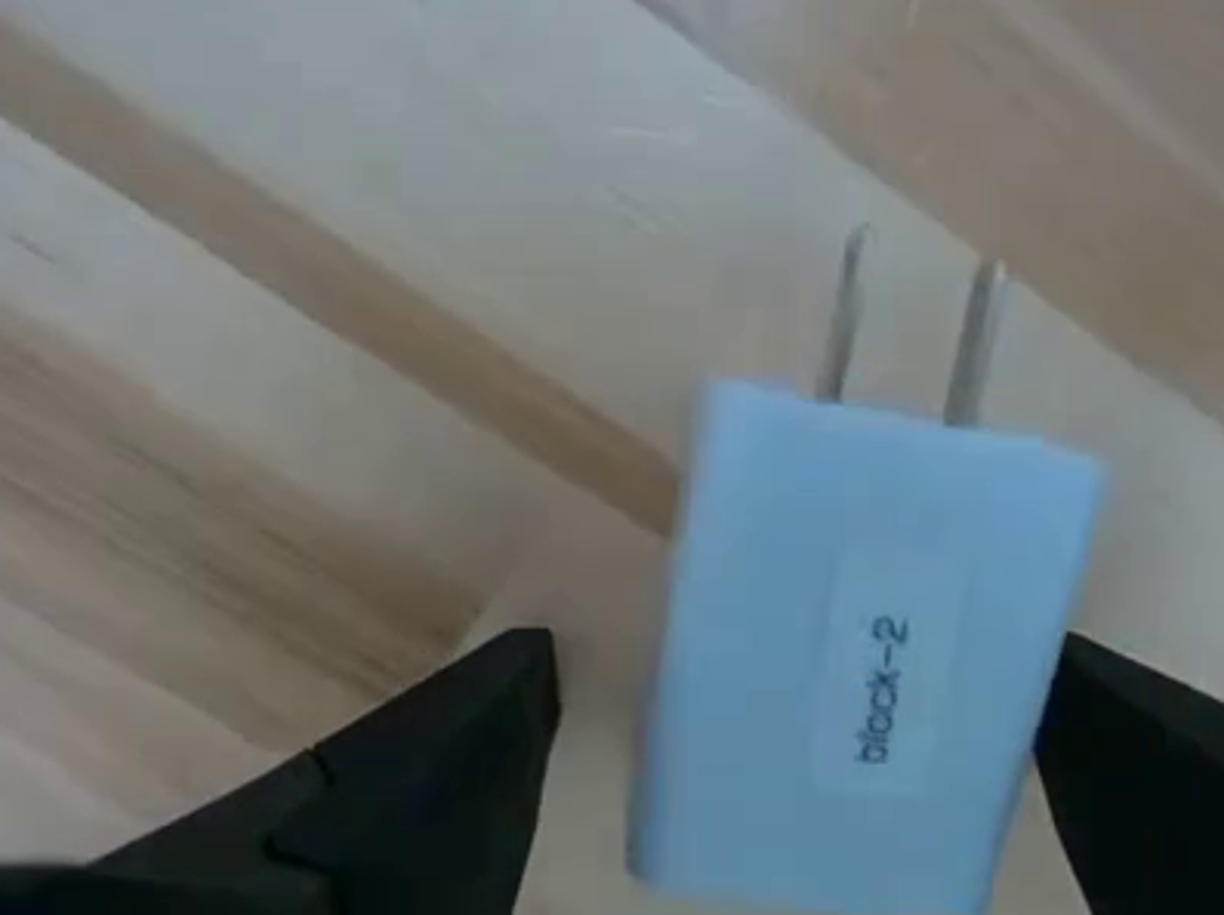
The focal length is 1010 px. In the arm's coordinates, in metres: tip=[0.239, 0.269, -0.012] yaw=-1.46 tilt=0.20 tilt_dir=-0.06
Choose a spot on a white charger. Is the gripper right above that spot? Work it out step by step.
White charger: pixel (886, 528)
Spot straight below the gripper: (797, 670)
Error right in the picture ≈ 0.004 m
Error up in the picture ≈ 0.021 m
Picture right, in the arm's axes = (cos(yaw), sin(yaw)) = (cos(-1.46), sin(-1.46)) = (0.111, -0.994)
Picture up, in the arm's axes = (-sin(yaw), cos(yaw)) = (0.994, 0.111)
Move = error right × picture right + error up × picture up = 0.004 × (0.111, -0.994) + 0.021 × (0.994, 0.111) = (0.021, -0.002) m
New position = tip + move = (0.239, 0.269) + (0.021, -0.002) = (0.260, 0.267) m
Distance to move = √(0.021² + (-0.002)²) = 0.021 m
Lined up (within 0.02 m)? 0.021 ≥ 0.02, so no
